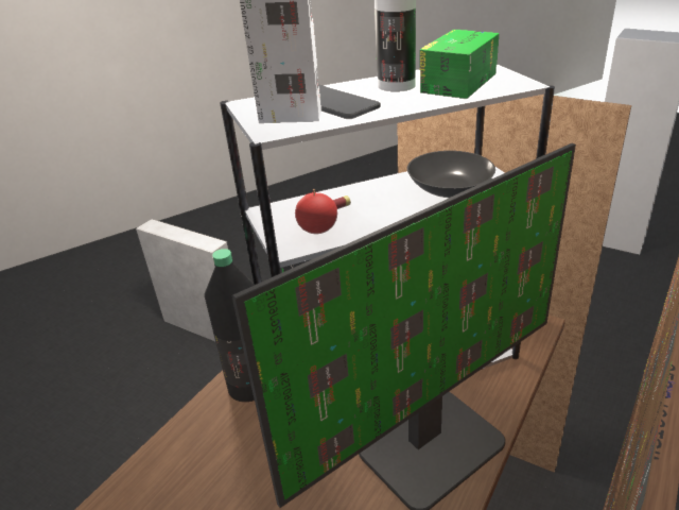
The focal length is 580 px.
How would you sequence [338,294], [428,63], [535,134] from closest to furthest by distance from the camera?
[338,294] → [428,63] → [535,134]

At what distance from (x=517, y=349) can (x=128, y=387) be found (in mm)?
1898

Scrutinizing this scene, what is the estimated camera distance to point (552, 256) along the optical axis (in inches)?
38.53

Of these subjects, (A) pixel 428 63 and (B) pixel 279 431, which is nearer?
(B) pixel 279 431

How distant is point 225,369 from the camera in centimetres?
110.2

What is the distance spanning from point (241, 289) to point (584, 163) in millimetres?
913

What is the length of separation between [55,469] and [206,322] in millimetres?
801

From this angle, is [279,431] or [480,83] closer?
[279,431]

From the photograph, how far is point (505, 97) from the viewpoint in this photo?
0.849 meters

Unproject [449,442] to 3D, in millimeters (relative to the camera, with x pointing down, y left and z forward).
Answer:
(325, -191, 1001)

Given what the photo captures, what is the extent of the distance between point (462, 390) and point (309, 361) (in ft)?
1.632

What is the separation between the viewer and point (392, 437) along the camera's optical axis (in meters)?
1.022

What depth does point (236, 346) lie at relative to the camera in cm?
105.7

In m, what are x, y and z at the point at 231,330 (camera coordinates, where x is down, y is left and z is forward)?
(0.133, 0.187, 1.037)

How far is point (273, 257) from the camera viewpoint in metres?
0.832

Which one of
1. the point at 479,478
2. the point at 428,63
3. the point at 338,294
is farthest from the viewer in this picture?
the point at 479,478

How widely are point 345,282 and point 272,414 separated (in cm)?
18.6

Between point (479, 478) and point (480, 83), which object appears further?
point (479, 478)

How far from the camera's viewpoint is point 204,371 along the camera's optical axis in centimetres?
258.1

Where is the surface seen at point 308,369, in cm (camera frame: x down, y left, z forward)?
(14.0, 3.8, 72.1)

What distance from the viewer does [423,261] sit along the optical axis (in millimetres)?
771

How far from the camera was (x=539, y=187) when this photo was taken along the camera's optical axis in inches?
34.07

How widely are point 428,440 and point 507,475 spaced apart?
119.3cm
